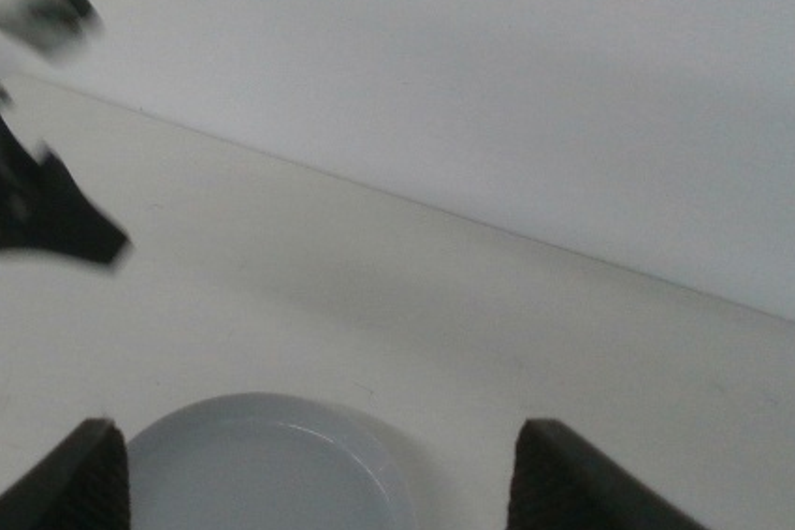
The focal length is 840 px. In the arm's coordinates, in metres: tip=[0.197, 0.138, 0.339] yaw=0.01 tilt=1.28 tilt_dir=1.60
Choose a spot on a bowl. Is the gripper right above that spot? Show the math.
Bowl: pixel (275, 493)
Spot straight below the gripper: below the picture
Error right in the picture ≈ -0.025 m
Error up in the picture ≈ 0.243 m
Picture right, in the arm's axes = (cos(yaw), sin(yaw)) = (cos(0.01), sin(0.01)) = (1.000, 0.010)
Picture up, in the arm's axes = (-sin(yaw), cos(yaw)) = (-0.010, 1.000)
Move = error right × picture right + error up × picture up = -0.025 × (1.000, 0.010) + 0.243 × (-0.010, 1.000) = (-0.027, 0.243) m
Goal = tip + move = (0.197, 0.138) + (-0.027, 0.243) = (0.170, 0.381) m
Distance to move = √((-0.027)² + 0.243²) = 0.244 m
Lined up (within 0.02 m)? 0.244 ≥ 0.02, so no
